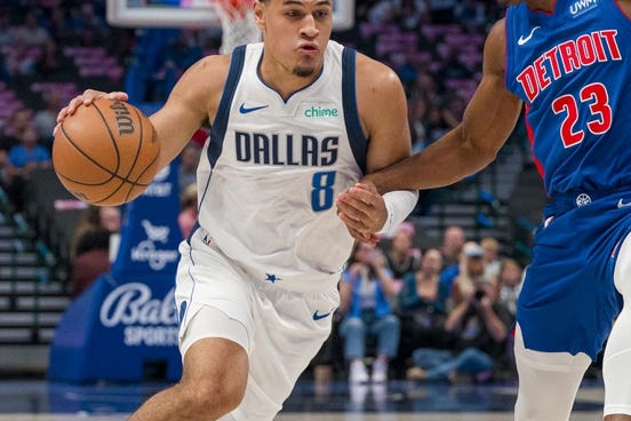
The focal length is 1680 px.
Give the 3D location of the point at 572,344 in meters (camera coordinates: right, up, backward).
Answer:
(0.74, -0.39, -4.80)

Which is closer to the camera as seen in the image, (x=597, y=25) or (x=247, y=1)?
(x=597, y=25)

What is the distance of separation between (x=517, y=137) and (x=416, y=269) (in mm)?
6129

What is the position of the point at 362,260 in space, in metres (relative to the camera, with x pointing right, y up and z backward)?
(0.44, -0.46, -15.46)

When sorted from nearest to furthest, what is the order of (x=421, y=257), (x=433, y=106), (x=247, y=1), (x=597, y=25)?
1. (x=597, y=25)
2. (x=247, y=1)
3. (x=421, y=257)
4. (x=433, y=106)

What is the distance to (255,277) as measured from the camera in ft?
17.5

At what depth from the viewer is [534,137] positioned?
5065mm

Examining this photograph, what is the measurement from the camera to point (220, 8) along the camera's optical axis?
43.1ft

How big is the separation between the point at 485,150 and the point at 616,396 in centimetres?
108

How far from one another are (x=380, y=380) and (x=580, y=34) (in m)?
10.1

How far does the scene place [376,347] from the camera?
15.3 m

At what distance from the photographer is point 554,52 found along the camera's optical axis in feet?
16.3

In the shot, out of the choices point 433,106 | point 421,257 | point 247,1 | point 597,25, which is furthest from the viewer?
point 433,106

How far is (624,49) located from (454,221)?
49.0 ft

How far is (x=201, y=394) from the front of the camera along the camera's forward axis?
190 inches

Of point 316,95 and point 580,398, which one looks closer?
point 316,95

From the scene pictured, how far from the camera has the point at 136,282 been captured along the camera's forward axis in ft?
46.9

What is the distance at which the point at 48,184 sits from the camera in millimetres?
18628

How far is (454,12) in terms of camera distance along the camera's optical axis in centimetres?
2563

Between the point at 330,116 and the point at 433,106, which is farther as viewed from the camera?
the point at 433,106

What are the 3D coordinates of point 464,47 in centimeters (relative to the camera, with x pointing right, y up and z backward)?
(220, 241, -2486)

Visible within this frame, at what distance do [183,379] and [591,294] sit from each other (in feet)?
4.04

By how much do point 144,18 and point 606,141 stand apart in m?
9.29
